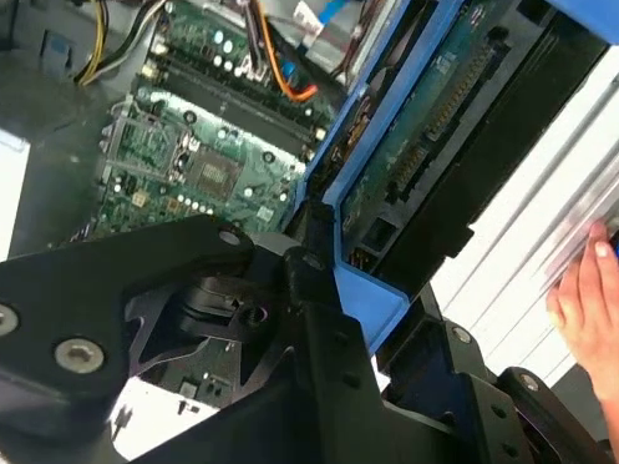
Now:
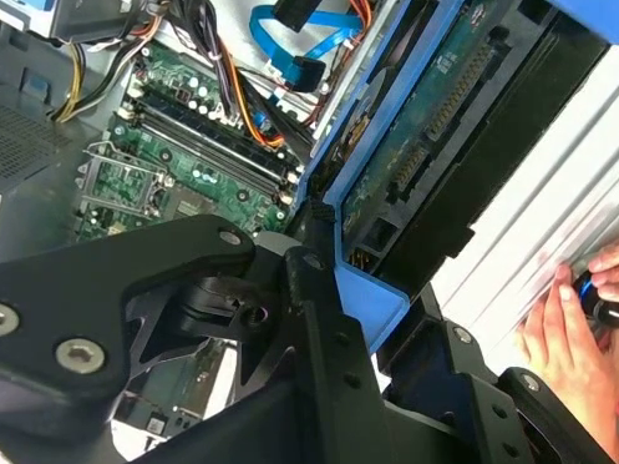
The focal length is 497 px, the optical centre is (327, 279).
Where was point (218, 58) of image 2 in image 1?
[247, 3]
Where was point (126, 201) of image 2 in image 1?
[150, 166]
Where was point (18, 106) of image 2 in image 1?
[39, 69]
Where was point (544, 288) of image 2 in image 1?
[578, 248]
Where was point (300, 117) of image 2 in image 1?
[330, 67]
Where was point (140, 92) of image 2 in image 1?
[164, 48]
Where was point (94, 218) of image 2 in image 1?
[117, 185]
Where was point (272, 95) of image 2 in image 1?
[300, 44]
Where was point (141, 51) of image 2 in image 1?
[164, 7]
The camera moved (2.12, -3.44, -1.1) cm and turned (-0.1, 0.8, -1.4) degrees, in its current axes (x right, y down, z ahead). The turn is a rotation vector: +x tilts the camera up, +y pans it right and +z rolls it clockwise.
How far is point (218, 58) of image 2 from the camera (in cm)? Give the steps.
Same point in image 1: (247, 3)
Lens distortion: small
With the camera's turn undone = (247, 3) rotated by (0.1, -0.8, 1.4) degrees = (247, -1)
Disparity in y = -1 - 58 = -59 px
Pixels from centre = -1 - 279 = -280 px
Depth = (focal length · move down - pixels from centre · move ahead) / disparity = (497 · (-3.44) - (-280) · (-1.1)) / (-59) = (-1709.68 - 308) / (-59) = -2017.68 / (-59) = 34.2 cm
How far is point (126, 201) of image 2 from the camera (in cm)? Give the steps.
Same point in image 1: (150, 166)
Lens distortion: small
With the camera's turn undone = (150, 166) rotated by (0.1, -0.8, 1.4) degrees = (145, 160)
Disparity in y = 160 - 201 = -41 px
Pixels from centre = 160 - 279 = -119 px
Depth = (focal length · move down - pixels from centre · move ahead) / disparity = (497 · (-3.44) - (-119) · (-1.1)) / (-41) = (-1709.68 - 130.9) / (-41) = -1840.58 / (-41) = 44.9 cm
